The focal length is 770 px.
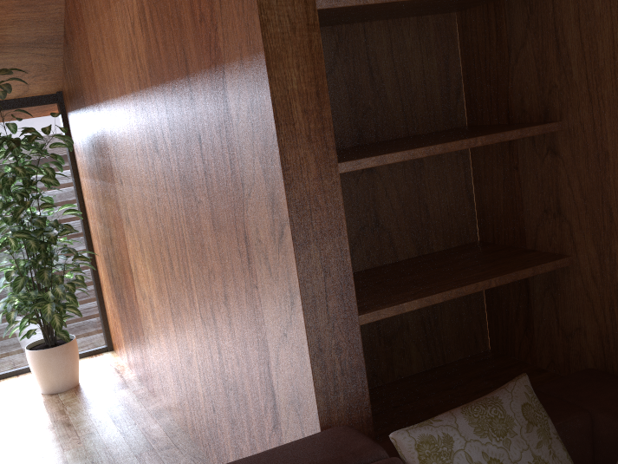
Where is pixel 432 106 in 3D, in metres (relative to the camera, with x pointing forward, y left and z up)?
(2.42, -0.38, 0.39)

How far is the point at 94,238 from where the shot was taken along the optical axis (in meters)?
4.43

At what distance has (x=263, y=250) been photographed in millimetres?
1975

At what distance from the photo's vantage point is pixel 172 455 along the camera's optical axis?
307 centimetres

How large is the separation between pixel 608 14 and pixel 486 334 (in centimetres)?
113

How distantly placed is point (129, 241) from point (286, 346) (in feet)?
5.72

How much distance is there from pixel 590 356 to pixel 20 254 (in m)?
3.31

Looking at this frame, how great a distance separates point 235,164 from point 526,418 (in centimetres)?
96

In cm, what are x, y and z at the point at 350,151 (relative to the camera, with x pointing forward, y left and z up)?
(214, -11, 22)

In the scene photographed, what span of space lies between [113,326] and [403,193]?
8.44 feet

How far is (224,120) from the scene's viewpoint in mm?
2047

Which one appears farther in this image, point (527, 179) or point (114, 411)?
point (114, 411)

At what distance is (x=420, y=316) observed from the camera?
248 cm

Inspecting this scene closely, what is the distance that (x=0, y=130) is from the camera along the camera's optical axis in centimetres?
428

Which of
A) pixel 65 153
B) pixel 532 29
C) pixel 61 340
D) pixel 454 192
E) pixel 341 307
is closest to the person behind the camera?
pixel 341 307

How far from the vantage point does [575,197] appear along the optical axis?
6.96 feet

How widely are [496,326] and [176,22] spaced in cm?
140

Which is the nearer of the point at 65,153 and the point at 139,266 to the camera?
the point at 139,266

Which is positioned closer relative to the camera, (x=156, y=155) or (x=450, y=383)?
(x=450, y=383)

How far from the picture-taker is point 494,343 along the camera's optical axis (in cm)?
258

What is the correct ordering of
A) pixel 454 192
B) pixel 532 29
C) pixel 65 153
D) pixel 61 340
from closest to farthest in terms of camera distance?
pixel 532 29
pixel 454 192
pixel 61 340
pixel 65 153

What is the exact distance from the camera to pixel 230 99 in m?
1.97

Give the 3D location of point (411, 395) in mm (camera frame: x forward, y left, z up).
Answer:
(2315, -308, -494)
